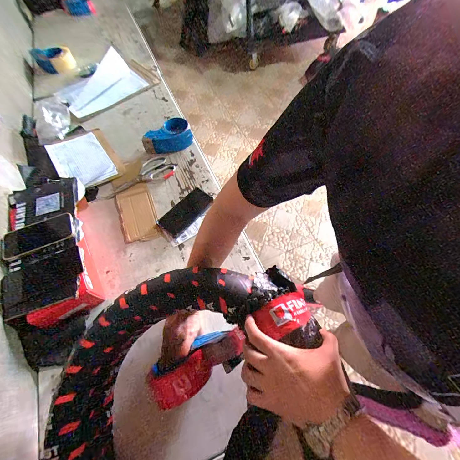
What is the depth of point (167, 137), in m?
0.753
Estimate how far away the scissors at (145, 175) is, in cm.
73.3
